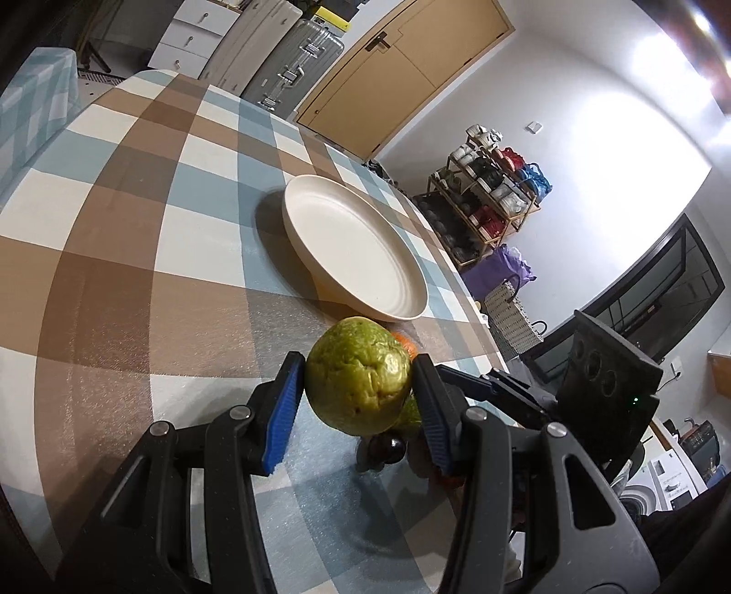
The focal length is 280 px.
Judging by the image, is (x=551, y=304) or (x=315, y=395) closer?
(x=315, y=395)

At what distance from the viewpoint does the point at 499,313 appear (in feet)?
4.330

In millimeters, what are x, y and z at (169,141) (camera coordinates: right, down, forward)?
(-204, -156, 222)

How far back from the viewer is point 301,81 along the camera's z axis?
63.02 inches

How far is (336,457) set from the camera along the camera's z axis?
0.161 metres

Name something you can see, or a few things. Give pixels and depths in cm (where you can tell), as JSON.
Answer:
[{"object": "plate", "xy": [352, 246], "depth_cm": 34.6}, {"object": "blown-out white glare", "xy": [640, 151]}]

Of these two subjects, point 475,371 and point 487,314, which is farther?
point 487,314

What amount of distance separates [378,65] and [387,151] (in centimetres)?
114.8

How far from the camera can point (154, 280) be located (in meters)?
0.145

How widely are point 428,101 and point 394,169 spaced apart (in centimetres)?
100.3

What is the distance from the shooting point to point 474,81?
8.021 feet

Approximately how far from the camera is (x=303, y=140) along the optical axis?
50.1 centimetres

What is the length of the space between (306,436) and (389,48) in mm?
3223

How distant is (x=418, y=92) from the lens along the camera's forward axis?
8.702 feet

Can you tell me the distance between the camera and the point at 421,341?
0.335 metres

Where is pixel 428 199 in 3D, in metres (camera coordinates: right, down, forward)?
(0.599, -0.747, 2.278)

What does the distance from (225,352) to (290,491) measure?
0.092 meters

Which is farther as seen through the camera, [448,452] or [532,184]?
[532,184]
